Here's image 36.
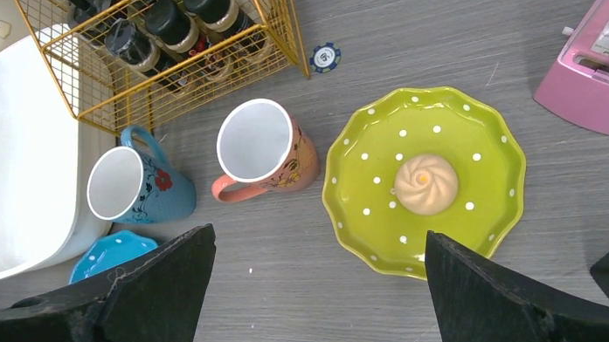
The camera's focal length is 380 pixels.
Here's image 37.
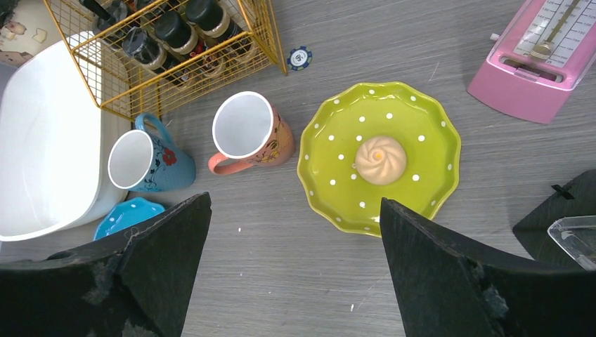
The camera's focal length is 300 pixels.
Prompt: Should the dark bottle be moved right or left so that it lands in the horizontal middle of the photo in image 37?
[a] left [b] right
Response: b

